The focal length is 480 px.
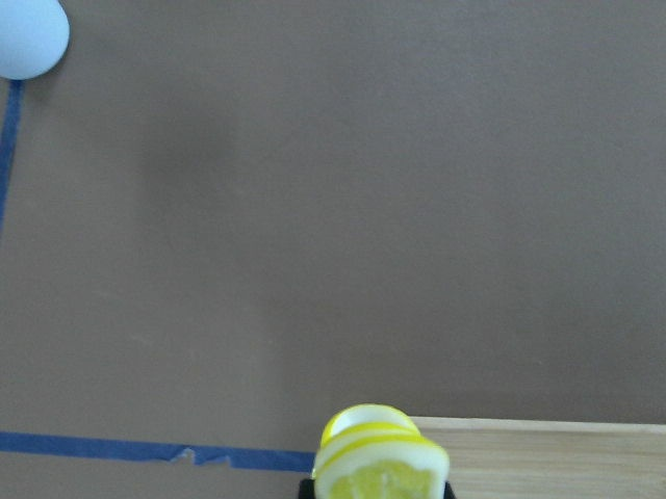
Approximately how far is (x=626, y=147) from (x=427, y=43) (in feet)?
0.42

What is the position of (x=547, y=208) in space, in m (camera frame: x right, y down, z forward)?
(0.118, -0.022, 0.265)

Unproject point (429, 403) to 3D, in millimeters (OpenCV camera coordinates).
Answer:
(50, 82, 252)

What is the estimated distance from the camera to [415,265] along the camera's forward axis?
26.5cm

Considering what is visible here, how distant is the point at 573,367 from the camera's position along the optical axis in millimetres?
251

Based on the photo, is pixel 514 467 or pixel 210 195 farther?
pixel 210 195

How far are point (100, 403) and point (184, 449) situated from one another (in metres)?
0.05

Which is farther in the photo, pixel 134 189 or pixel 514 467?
pixel 134 189

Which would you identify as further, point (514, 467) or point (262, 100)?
point (262, 100)

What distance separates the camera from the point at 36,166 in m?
0.29

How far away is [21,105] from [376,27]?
220 millimetres

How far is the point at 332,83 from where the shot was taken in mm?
284

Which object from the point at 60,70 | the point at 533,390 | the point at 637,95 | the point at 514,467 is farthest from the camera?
the point at 60,70

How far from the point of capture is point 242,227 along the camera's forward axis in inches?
10.76

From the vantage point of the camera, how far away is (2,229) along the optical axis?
281 millimetres

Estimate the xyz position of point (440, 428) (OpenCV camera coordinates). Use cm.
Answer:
(5.1, 8.6, 23.0)

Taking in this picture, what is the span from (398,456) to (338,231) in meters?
0.15

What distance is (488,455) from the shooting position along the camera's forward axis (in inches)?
8.91

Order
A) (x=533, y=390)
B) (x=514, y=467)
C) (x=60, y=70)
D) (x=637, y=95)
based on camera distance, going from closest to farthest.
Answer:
(x=514, y=467)
(x=533, y=390)
(x=637, y=95)
(x=60, y=70)

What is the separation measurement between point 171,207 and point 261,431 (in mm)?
135

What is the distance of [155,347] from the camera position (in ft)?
0.87

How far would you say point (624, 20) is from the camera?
0.28 meters

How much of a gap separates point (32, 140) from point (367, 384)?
9.61 inches
